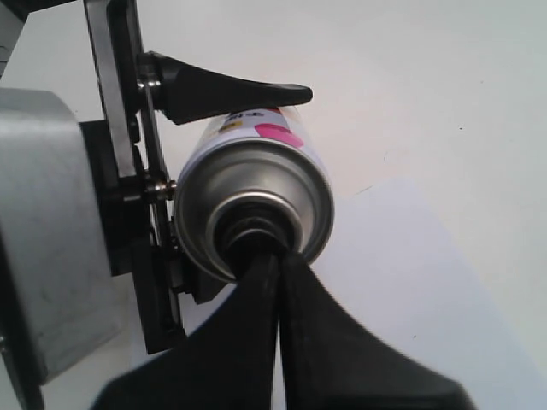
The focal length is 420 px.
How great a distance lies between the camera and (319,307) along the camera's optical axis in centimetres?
8.5

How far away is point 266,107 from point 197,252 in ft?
0.246

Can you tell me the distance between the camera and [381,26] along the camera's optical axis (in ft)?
1.652

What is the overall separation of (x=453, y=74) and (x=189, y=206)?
0.359 metres

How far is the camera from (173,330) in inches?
8.37

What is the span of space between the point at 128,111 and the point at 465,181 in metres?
0.258

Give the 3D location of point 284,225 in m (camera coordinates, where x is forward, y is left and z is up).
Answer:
(0.139, -0.004, -0.012)

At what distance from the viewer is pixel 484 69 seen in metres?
0.414

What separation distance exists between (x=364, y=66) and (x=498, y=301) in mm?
283

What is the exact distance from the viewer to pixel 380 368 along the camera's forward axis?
61mm

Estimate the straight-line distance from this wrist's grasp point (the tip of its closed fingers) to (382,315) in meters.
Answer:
0.166

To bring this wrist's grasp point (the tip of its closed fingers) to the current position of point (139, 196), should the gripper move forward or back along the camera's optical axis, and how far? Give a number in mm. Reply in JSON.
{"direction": "forward", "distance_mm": 51}

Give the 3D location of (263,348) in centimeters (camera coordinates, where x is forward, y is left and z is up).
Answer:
(6.9, 0.1, -2.6)

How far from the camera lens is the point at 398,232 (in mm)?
303

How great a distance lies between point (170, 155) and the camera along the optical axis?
411mm

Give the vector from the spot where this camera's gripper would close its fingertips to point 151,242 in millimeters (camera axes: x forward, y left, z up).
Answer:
(69, 56, 9)

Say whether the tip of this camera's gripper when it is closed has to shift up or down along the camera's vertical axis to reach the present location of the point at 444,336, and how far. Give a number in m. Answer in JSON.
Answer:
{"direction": "down", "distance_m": 0.054}

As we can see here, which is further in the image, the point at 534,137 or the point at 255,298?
the point at 534,137

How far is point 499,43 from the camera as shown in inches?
17.28

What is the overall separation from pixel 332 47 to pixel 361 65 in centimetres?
5.5

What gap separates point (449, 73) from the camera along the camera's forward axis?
1.375ft

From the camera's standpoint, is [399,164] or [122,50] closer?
[122,50]

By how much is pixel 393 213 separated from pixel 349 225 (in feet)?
0.111

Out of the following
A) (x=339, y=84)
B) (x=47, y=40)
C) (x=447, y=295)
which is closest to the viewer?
(x=447, y=295)

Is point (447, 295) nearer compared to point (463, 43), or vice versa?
point (447, 295)

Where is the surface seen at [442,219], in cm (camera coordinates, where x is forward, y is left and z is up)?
(30.5, -12.2, -2.3)

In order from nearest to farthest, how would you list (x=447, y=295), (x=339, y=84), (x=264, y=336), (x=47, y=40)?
(x=264, y=336) < (x=447, y=295) < (x=339, y=84) < (x=47, y=40)
